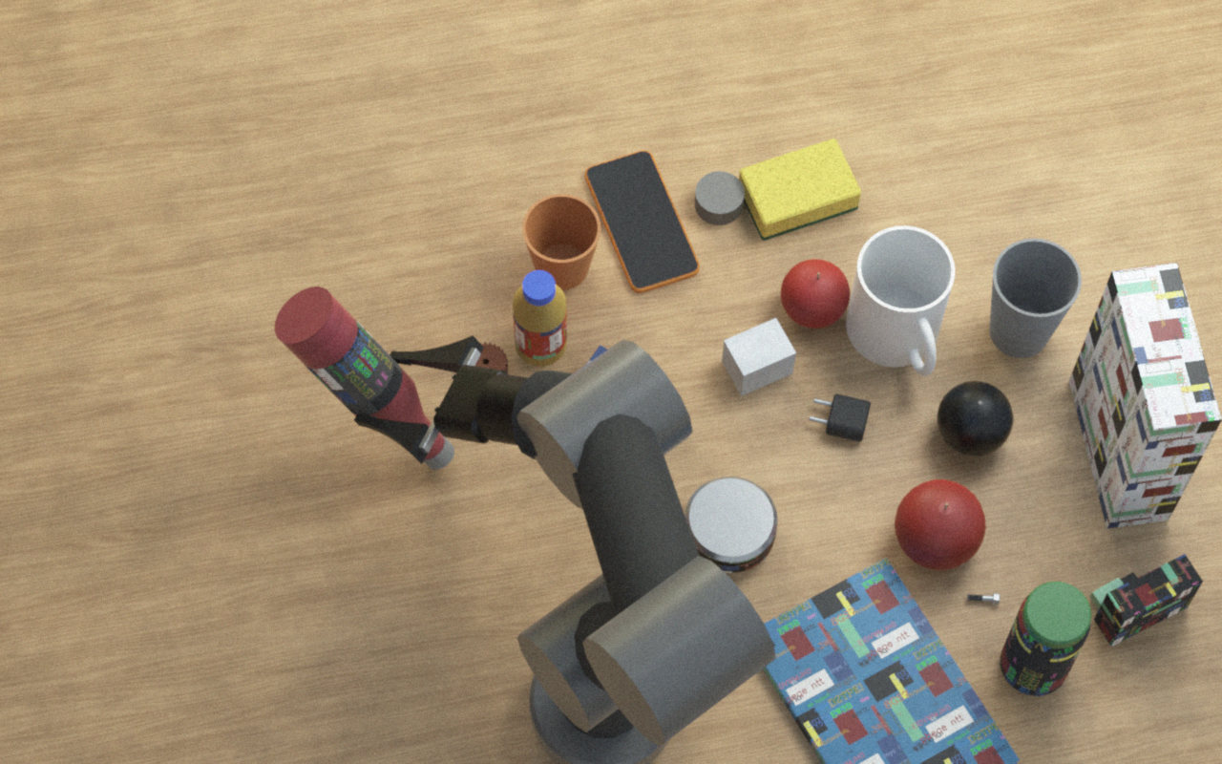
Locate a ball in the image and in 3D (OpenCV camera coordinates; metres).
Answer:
[975,418], at (0.333, 0.034, 2.371)

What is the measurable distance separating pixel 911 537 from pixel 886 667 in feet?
0.39

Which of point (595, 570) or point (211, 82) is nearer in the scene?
point (595, 570)

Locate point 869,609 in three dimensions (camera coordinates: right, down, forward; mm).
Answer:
(234, 206, 2347)

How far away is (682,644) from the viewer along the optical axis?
191.9 cm

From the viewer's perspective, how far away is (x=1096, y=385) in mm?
2364

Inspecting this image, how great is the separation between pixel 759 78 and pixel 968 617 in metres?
0.60

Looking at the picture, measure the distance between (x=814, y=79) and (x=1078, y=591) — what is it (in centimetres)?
64.6

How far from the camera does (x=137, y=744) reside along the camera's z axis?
7.542ft

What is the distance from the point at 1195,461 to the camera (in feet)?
7.48

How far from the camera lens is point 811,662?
7.628 feet

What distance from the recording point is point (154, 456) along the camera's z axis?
2.42 metres

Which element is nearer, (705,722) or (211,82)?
(705,722)

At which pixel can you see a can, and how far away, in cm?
[732, 522], 235.8 cm

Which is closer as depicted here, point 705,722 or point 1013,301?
point 705,722

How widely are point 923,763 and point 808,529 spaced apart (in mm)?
246

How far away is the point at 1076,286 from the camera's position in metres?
2.39

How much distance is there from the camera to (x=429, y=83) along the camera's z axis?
8.527 feet

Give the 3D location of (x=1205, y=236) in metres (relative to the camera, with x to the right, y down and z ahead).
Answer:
(0.580, -0.142, 2.532)
